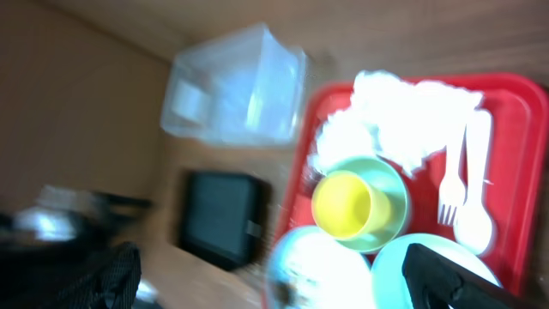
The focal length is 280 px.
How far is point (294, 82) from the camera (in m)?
0.519
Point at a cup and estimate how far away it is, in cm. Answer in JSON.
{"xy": [352, 205], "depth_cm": 33.3}
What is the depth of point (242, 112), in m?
0.614
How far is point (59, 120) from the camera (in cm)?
67.2
